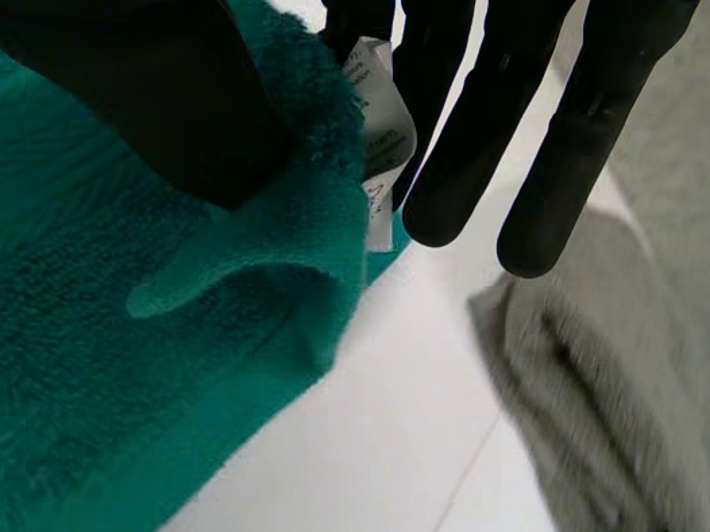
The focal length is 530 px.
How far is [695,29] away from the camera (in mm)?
518

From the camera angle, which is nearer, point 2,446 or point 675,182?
point 2,446

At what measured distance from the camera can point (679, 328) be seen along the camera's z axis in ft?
1.23

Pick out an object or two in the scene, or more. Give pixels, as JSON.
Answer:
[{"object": "white label", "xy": [384, 130]}]

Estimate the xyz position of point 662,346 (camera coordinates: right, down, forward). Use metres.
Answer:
(0.191, 0.050, 0.325)

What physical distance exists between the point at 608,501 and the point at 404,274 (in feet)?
0.51

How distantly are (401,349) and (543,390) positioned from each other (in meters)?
0.08

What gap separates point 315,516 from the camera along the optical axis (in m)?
0.19

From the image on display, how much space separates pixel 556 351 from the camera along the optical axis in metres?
0.26

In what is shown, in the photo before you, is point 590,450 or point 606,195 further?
point 606,195

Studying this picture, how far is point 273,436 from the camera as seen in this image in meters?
0.19

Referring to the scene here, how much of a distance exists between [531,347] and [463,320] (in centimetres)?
4.3

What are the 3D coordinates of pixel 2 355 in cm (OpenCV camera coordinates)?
(-9.1, 2.3, 13.9)

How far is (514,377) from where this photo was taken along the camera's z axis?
27.2cm

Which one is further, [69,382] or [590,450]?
[590,450]

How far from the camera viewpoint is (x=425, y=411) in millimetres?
249

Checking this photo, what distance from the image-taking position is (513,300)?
269 mm

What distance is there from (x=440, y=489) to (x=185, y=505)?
12.1cm
